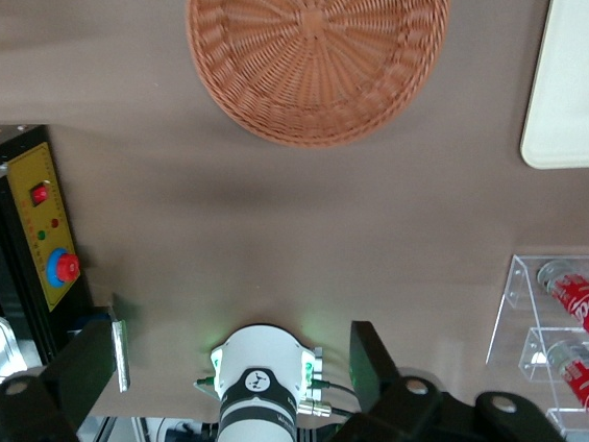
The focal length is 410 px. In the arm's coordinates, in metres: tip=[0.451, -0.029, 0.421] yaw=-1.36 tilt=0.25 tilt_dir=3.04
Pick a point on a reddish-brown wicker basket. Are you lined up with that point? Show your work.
Reddish-brown wicker basket: at (316, 35)
Going straight down, the gripper lands at: (276, 117)
Error right in the image ~ 0.047 m
Error up in the image ~ 0.098 m
Image right, in the arm's axes = (cos(yaw), sin(yaw)) = (cos(-1.36), sin(-1.36)) = (0.209, -0.978)
Image up, in the arm's axes = (-sin(yaw), cos(yaw)) = (0.978, 0.209)
Move = error right * image right + error up * image up = 0.047 * (0.209, -0.978) + 0.098 * (0.978, 0.209) = (0.106, -0.025) m
Target = tip + move = (0.451, -0.029) + (0.106, -0.025) = (0.557, -0.054) m
Distance to move = sqrt(0.106**2 + (-0.025)**2) = 0.109 m
Lined up (within 0.02 m)? 0.109 >= 0.02, so no
